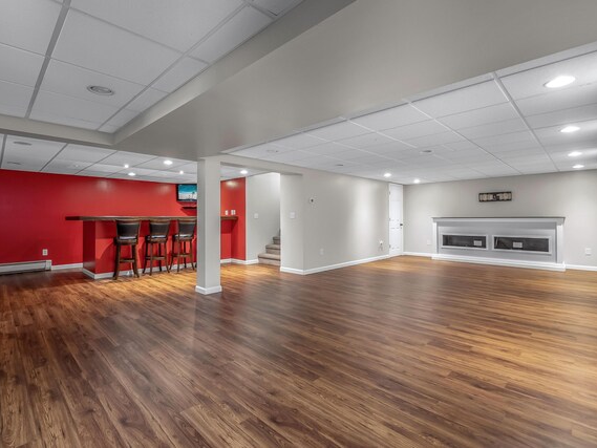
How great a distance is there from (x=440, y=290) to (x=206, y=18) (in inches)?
202

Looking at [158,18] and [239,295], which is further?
[239,295]

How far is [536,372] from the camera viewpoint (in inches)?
98.8

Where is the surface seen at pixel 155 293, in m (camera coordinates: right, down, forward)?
(-2.30, 1.11, 4.98)

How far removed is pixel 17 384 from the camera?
86.1 inches

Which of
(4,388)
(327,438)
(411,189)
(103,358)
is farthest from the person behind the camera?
(411,189)

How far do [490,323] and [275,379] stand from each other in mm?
2673

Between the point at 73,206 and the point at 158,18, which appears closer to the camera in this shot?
the point at 158,18

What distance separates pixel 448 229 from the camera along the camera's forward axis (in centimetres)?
908

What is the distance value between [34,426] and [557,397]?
10.7ft

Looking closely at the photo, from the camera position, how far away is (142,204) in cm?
865

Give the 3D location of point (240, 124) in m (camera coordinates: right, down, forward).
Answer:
(-0.59, -1.01, 3.19)

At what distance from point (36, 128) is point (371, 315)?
14.6 feet

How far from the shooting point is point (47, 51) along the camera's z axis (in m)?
2.05

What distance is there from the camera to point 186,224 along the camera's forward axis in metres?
6.79

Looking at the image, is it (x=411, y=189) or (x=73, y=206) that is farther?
(x=411, y=189)

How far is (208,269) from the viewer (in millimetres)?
4989

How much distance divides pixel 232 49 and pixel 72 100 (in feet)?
6.09

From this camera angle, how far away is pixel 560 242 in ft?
24.5

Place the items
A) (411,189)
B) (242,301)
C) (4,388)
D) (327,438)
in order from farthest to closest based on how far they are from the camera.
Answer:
(411,189)
(242,301)
(4,388)
(327,438)

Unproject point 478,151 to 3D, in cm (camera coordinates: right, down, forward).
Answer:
(283, -114, 513)

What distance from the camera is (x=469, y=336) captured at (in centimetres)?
327

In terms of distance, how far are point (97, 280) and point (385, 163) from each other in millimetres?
5978
